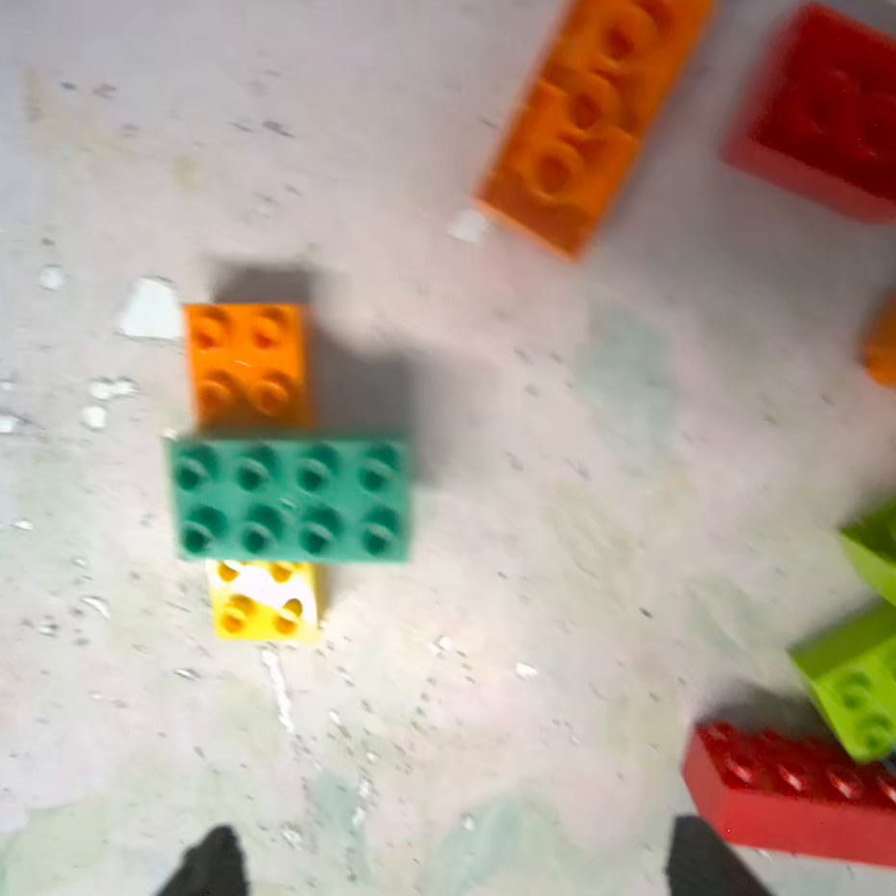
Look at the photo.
Question: To pick up the green brick @ [273, 500], how wide is it across? Roughly is fine. Write numbers in words.
Answer: Three centimetres.

Question: Determine the length of the green brick @ [273, 500]. Roughly is fine. Write numbers in words.
Answer: Six centimetres.

